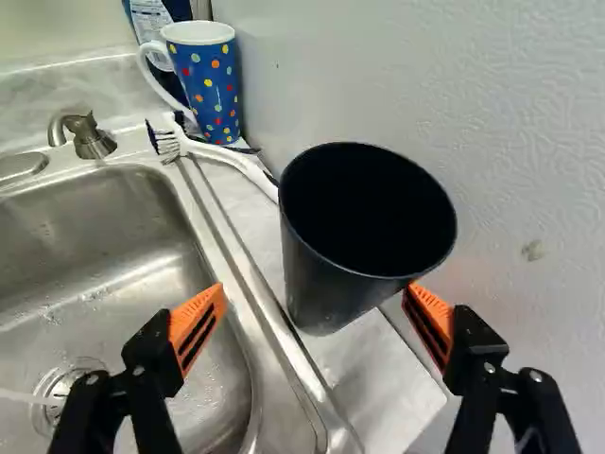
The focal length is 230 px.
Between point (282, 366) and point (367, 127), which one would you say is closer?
point (367, 127)

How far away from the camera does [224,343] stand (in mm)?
386

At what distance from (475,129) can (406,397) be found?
226mm

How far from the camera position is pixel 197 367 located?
0.37 metres

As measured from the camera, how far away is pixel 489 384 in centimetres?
9.5

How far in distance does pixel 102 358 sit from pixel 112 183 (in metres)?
0.29

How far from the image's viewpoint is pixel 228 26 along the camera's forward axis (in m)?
0.29

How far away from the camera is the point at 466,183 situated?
0.424 feet

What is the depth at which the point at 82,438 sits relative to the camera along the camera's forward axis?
3.04 inches

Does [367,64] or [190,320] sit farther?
[367,64]

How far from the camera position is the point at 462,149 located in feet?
0.41

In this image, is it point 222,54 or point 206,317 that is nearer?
point 206,317

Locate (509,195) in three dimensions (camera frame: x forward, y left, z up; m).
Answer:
(0.114, -0.101, 0.021)

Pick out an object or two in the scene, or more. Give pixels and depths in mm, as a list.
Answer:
- wall [529,188]: 106 mm
- black cup [327,289]: 108 mm
- blue dotted mug [209,90]: 300 mm
- white brush [226,156]: 332 mm

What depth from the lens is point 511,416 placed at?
0.10 metres

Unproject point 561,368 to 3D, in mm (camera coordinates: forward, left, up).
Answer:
(120, -139, -74)

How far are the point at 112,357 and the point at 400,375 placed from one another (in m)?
0.45

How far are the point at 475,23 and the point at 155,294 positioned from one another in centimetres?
53.5
